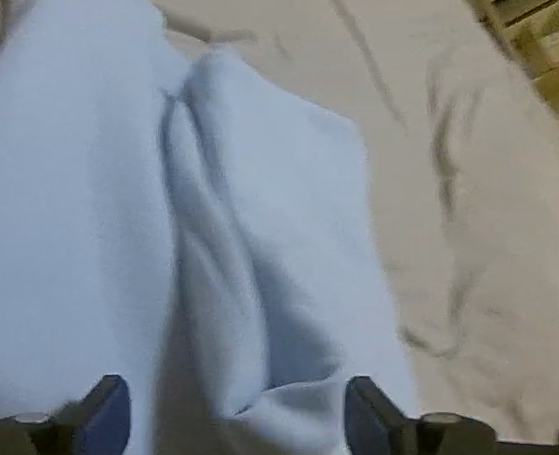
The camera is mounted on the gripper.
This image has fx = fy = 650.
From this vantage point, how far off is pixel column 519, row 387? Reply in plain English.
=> Measured from the camera, pixel column 519, row 387 is 666 mm away.
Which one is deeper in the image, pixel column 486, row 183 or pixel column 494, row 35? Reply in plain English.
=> Ranking pixel column 494, row 35 and pixel column 486, row 183 by depth, the farther comes out as pixel column 494, row 35.
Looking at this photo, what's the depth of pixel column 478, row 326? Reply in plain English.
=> The depth at pixel column 478, row 326 is 659 mm.
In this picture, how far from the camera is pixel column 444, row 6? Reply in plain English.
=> The range from the camera to pixel column 444, row 6 is 1203 mm.
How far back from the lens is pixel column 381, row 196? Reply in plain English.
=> The distance from the camera to pixel column 381, row 196 comes out to 592 mm.
